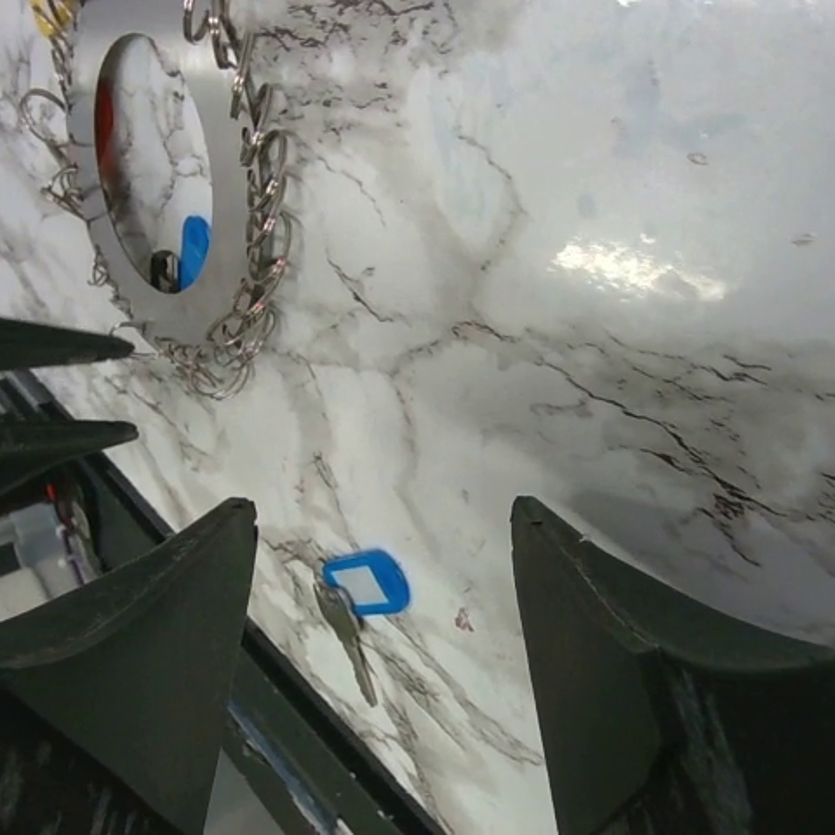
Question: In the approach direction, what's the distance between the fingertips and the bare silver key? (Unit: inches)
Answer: ~1.2 inches

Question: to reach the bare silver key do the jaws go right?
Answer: no

